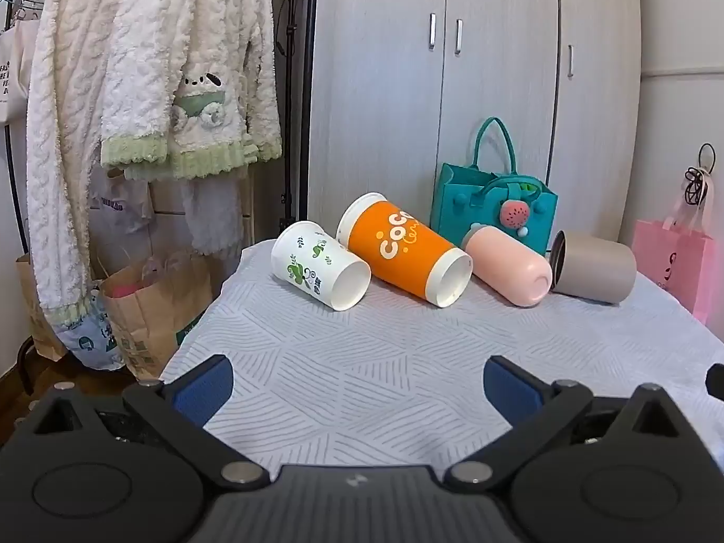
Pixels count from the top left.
In the real world, how wide is the orange cup at [403, 252]? Report lengths in millimetres. Reply in plain English.
Answer: The span of the orange cup at [403, 252] from edge to edge is 69mm.
Determine whether the white printed cup at [307, 259] is narrower than 40mm.
Answer: No
Tell me the distance from the viewpoint to the pink cup at [508, 266]. Report lengths in millimetres. Reply in plain English.
Answer: In this image, the depth of the pink cup at [508, 266] is roughly 393mm.
Can you tell me whether the pink bag at [677, 257] or the white printed cup at [307, 259] is closer to the camera? Reply in plain English.
Answer: From the camera's viewpoint, the closer of the pink bag at [677, 257] and the white printed cup at [307, 259] is the white printed cup.
How far is the pink bag at [677, 257] away from the white printed cup at [307, 259]? Report lengths in millimetres. Reply in plain English.
Answer: The pink bag at [677, 257] and the white printed cup at [307, 259] are 982mm apart.
Please, the length of the orange cup at [403, 252]? Report lengths in millimetres. Reply in plain English.
Answer: The physical length of the orange cup at [403, 252] comes to roughly 153mm.
